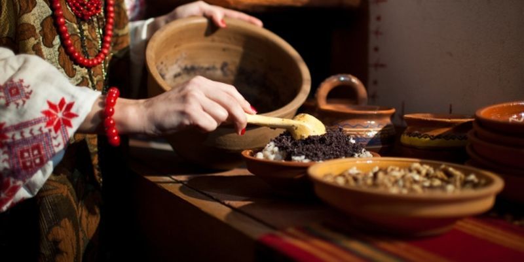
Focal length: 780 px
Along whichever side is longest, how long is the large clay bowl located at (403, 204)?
Around 7.1 in, longest side.

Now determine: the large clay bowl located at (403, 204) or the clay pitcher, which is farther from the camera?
I think the clay pitcher.

